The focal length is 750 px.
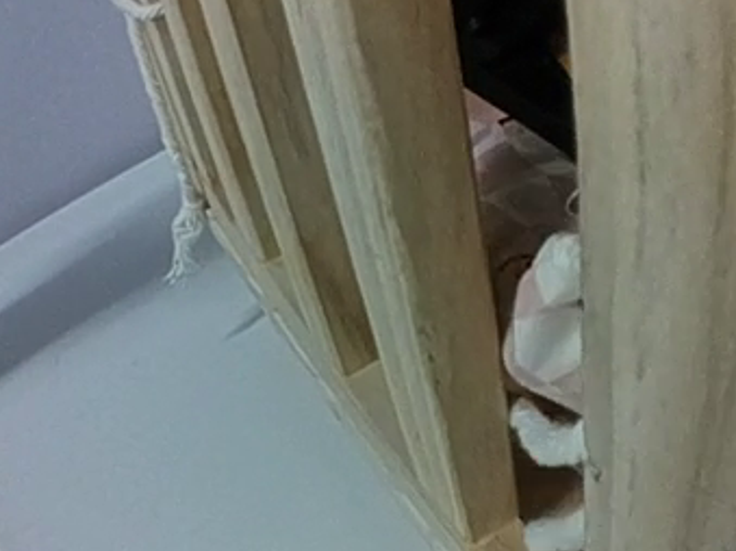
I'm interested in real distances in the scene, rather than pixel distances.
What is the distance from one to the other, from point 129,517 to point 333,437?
0.113 m

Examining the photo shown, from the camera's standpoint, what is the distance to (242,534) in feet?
1.087

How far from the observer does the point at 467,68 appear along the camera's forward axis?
0.171 meters

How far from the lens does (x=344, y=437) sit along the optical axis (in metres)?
0.366

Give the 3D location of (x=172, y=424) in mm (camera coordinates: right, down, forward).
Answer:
(-108, 80, 396)

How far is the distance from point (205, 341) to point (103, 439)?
0.283 feet

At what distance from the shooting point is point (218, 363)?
16.81 inches

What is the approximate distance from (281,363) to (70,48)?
368mm

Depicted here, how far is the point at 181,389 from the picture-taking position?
416mm

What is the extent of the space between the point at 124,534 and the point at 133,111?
426mm

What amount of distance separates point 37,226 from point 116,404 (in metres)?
0.265

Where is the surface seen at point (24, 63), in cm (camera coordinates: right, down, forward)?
(-29.2, -17.9, 57.3)

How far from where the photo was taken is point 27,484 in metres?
0.381

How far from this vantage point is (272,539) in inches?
12.84

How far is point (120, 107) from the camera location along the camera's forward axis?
25.38 inches

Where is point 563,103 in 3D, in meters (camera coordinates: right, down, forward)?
(0.046, -0.042, 0.172)

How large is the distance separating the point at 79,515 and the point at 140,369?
0.103 metres

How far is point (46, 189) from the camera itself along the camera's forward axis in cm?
63.2
